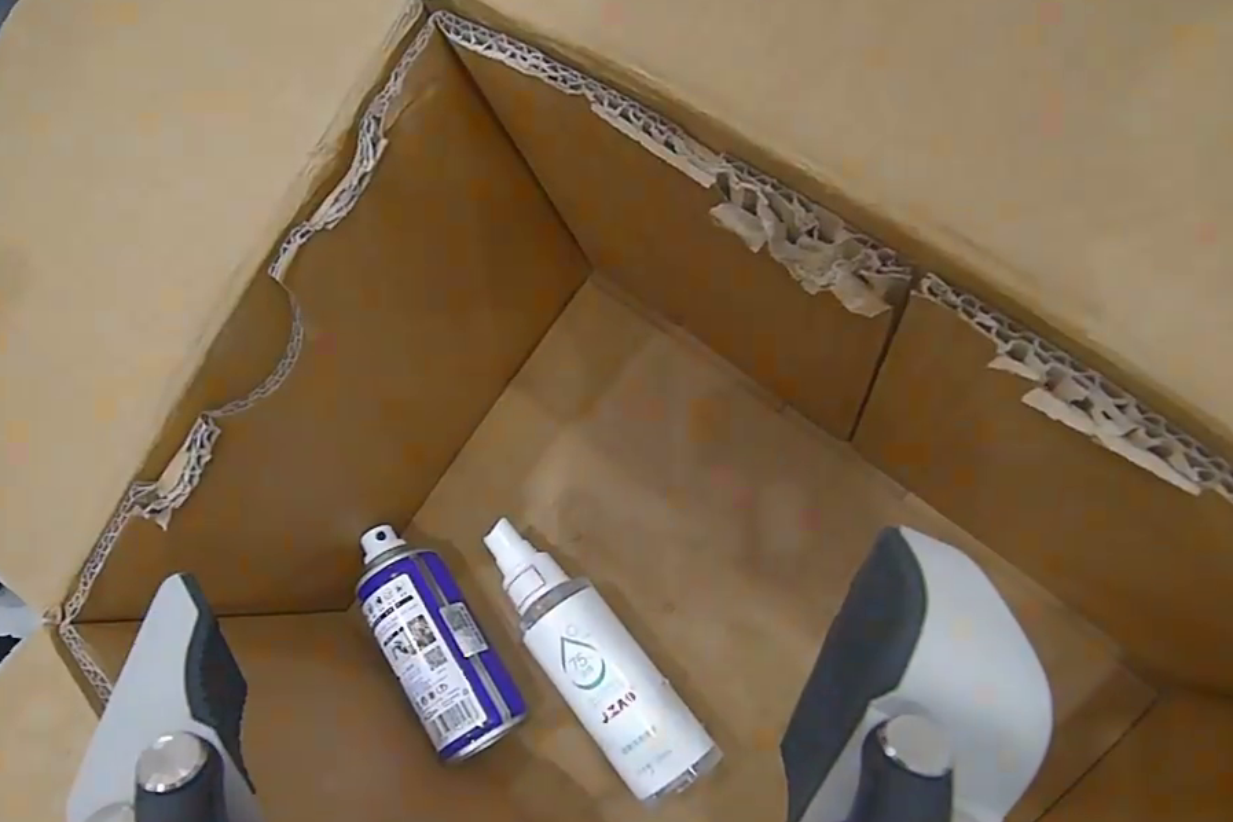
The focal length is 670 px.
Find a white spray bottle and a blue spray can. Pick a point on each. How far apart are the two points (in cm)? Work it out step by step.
White spray bottle: pixel (597, 679), depth ≈ 26.4 cm
Blue spray can: pixel (444, 664), depth ≈ 28.6 cm
Offset in the image plane ≈ 6.3 cm
Depth offset = 28.6 - 26.4 = 2.2 cm
Total distance = √(offset in the image plane² + depth offset²) = √(6.3² + 2.2²) = 6.7 cm
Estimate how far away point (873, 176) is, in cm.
13.2
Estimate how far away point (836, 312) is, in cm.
17.2
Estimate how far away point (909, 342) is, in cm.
15.6
